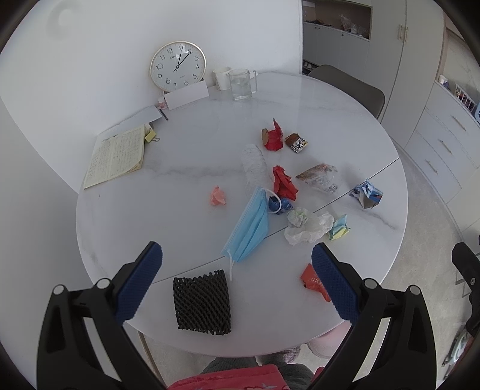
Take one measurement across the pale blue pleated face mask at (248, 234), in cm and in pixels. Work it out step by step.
Actual span ≈ 6.1 cm
Endpoints: (234, 227), (261, 241)
Span in the image = sqrt((261 - 234)^2 + (241 - 227)^2) = 30 px
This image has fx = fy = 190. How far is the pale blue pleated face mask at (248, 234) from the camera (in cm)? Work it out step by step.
Depth = focal length * actual span / span in the image = 190 * 6.1 / 30 = 38.6 cm
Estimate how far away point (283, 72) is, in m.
0.86
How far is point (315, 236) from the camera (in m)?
0.35
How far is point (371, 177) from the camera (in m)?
0.43
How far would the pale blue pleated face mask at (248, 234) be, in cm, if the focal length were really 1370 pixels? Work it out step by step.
Depth = focal length * actual span / span in the image = 1370 * 6.1 / 30 = 278.6 cm
